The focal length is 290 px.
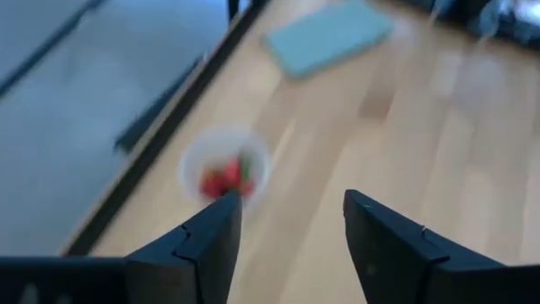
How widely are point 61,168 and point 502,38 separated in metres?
1.59

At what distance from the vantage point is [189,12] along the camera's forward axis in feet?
5.68

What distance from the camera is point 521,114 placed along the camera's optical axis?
0.52 m

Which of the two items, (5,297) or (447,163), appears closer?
(5,297)

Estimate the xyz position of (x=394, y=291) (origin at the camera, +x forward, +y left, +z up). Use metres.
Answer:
(0.071, -0.031, -0.034)

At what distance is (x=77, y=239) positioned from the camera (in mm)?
364

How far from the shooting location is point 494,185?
456mm

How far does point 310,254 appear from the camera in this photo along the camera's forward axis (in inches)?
15.33

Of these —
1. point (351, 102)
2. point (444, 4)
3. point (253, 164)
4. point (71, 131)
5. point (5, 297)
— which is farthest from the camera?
point (71, 131)

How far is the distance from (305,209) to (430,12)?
0.51 meters

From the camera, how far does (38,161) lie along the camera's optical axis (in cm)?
127.1

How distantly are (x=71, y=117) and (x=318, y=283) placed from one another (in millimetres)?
1474

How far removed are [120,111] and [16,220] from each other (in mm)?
620

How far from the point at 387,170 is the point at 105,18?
1853 millimetres

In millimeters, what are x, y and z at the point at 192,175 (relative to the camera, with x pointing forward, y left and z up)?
(349, 94, -28)

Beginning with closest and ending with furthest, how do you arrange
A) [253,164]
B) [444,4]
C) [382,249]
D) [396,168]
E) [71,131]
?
[382,249], [253,164], [396,168], [444,4], [71,131]

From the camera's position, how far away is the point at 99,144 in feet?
4.38

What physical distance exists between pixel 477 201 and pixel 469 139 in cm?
11.0

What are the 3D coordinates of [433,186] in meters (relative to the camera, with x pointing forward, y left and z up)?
(0.446, -0.254, -0.054)

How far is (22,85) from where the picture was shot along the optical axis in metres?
1.43

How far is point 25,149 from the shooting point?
129.2cm

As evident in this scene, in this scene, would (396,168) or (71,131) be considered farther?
(71,131)

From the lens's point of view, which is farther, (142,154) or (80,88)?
(80,88)
